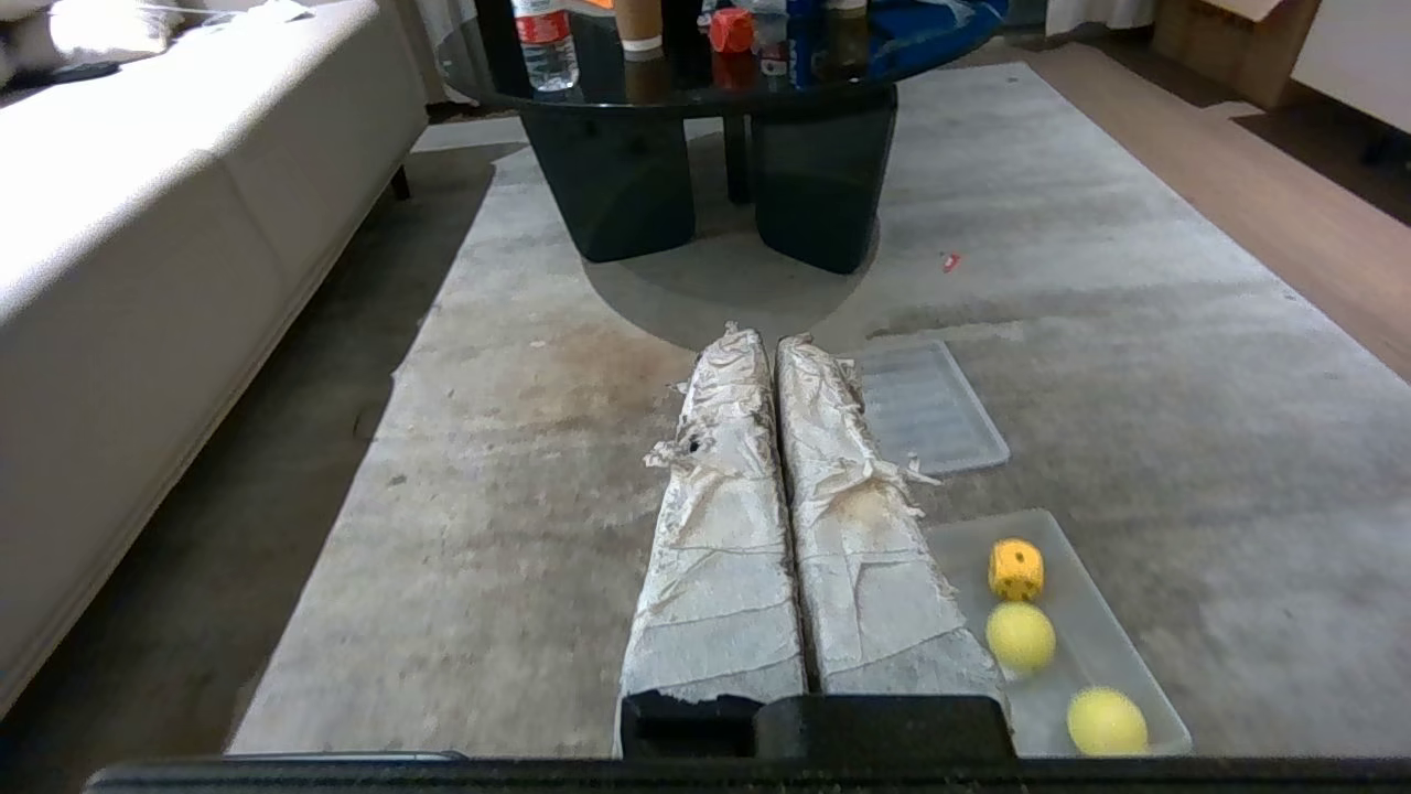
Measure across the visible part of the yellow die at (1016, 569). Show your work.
Real size ≈ 5.7 cm
Opposite edges: (989, 569), (1043, 569)
Apparent size = 1043 - 989 = 54 px
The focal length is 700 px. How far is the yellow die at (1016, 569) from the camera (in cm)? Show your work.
Distance from the camera = focal length × real size / apparent size = 700 × 5.7 / 54 = 73.9 cm
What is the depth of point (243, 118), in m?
1.06
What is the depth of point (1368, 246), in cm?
128.7
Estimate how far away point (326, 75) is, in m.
1.28
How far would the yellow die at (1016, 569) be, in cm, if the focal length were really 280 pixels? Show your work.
Distance from the camera = focal length × real size / apparent size = 280 × 5.7 / 54 = 29.6 cm
